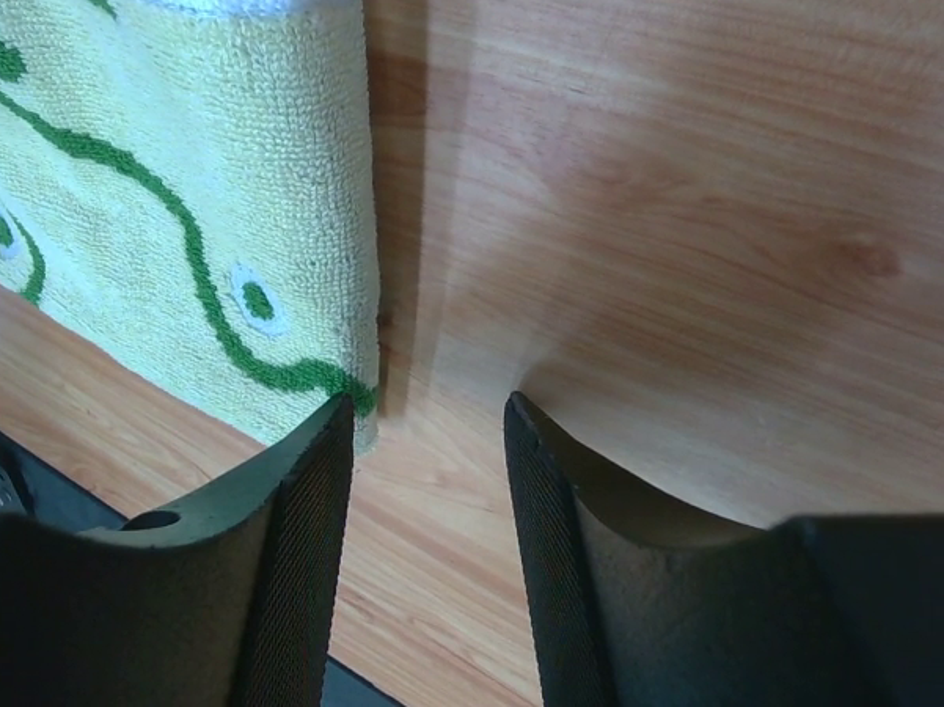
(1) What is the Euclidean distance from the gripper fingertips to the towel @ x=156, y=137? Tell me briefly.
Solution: The towel is 8.8 cm away.
